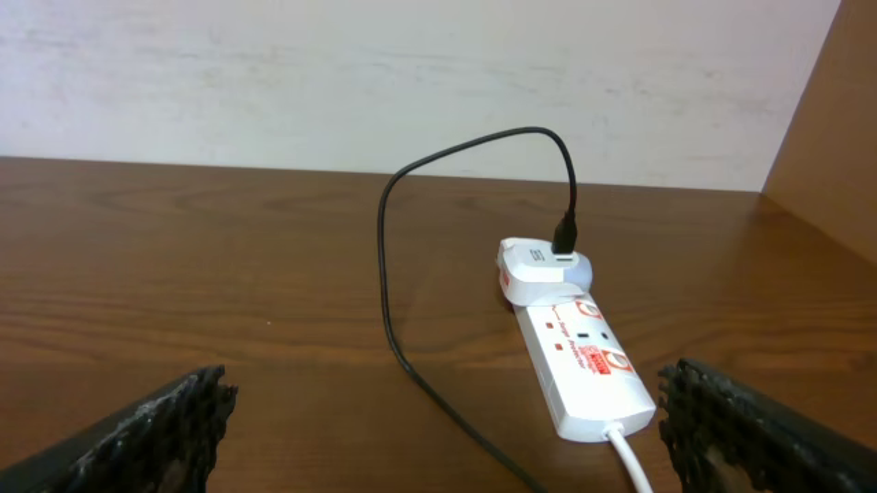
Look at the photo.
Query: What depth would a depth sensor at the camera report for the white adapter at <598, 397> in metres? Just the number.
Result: 0.272
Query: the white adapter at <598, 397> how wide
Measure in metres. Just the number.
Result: 0.060
